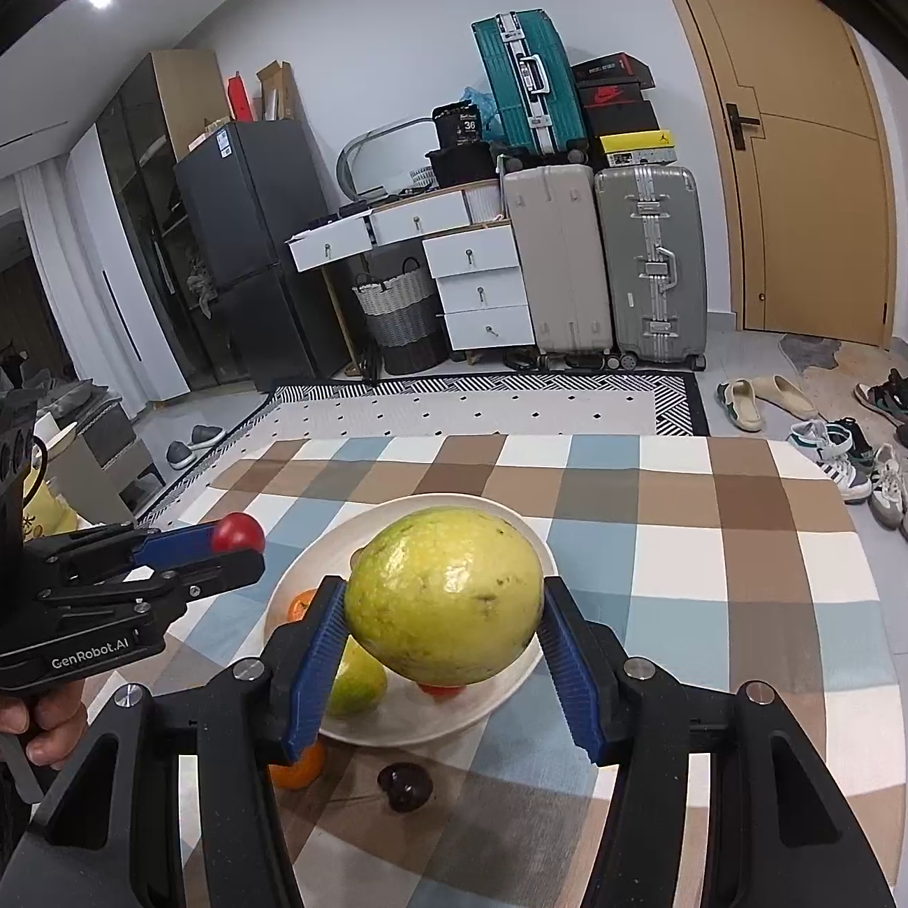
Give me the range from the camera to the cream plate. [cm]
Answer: 23.9 cm
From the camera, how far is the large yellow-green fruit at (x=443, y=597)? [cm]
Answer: 10.0 cm
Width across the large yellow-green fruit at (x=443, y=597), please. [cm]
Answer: 5.1 cm
